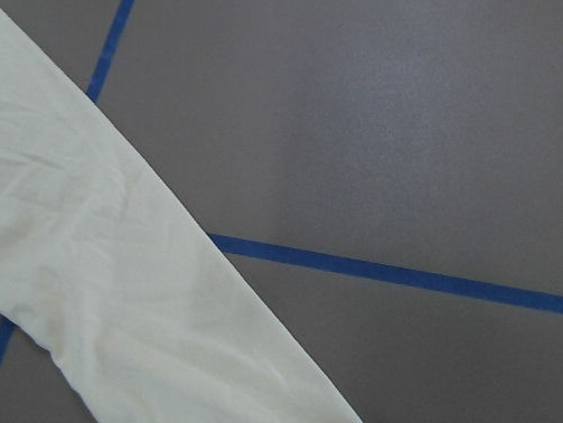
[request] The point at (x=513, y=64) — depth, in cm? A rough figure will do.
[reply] It's 33 centimeters away.
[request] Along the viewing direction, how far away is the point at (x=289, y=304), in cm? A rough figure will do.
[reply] That's 30 centimeters.
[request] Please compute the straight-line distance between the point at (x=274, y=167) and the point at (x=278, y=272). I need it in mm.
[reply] Around 67 millimeters, point to point.
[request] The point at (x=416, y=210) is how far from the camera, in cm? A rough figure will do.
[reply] Estimated at 31 centimeters.
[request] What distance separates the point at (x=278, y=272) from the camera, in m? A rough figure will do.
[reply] It's 0.30 meters away.
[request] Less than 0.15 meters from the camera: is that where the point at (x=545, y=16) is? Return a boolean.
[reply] false
